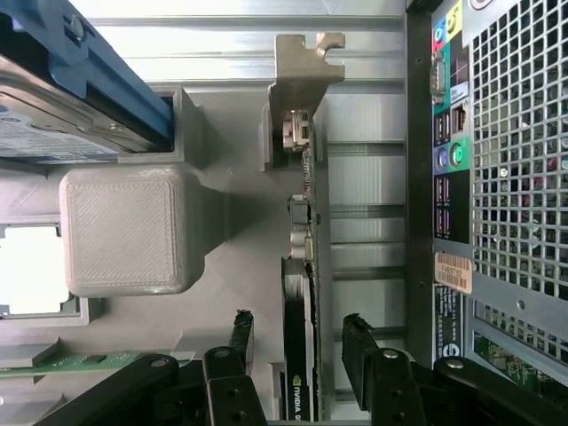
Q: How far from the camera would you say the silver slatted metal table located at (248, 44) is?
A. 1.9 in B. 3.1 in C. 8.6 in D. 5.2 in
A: C.
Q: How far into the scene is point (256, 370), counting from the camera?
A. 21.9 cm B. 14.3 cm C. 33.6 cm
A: A.
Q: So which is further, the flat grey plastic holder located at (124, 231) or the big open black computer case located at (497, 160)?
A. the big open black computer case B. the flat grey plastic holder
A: A.
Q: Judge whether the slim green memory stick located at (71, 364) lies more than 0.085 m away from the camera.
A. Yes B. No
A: A.
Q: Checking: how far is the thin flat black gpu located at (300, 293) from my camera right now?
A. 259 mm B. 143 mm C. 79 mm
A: B.
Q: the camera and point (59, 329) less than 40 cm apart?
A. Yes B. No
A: A.
